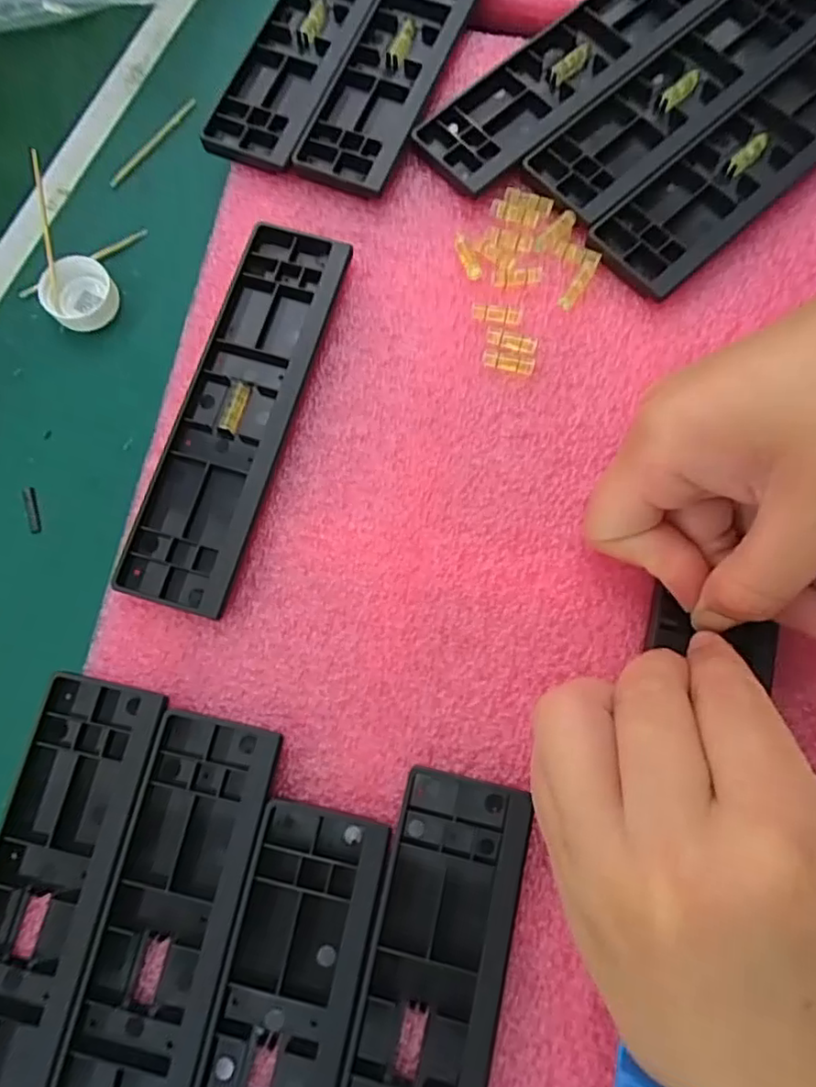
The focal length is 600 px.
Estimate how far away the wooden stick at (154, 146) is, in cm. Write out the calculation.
Edge pixels: (110, 186), (196, 101)
Actual span: about 5.9 cm
Apparent span = sqrt((196 - 110)^2 + (186 - 101)^2) = 121 px
Depth = focal length * actual span / apparent span = 600 * 5.9 / 121 = 29.3 cm
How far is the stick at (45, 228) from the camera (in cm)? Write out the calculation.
Edge pixels: (35, 149), (55, 308)
Actual span: about 7.0 cm
Apparent span = sqrt((55 - 35)^2 + (308 - 149)^2) = 160 px
Depth = focal length * actual span / apparent span = 600 * 7.0 / 160 = 26.2 cm
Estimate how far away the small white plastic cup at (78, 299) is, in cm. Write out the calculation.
Edge pixels: (37, 295), (120, 295)
Actual span: about 3.7 cm
Apparent span = 120 - 37 = 83 px
Depth = focal length * actual span / apparent span = 600 * 3.7 / 83 = 26.7 cm
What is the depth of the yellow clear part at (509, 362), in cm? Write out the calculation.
Edge pixels: (483, 359), (534, 368)
Actual span: about 2.1 cm
Apparent span = sqrt((534 - 483)^2 + (368 - 359)^2) = 52 px
Depth = focal length * actual span / apparent span = 600 * 2.1 / 52 = 24.2 cm
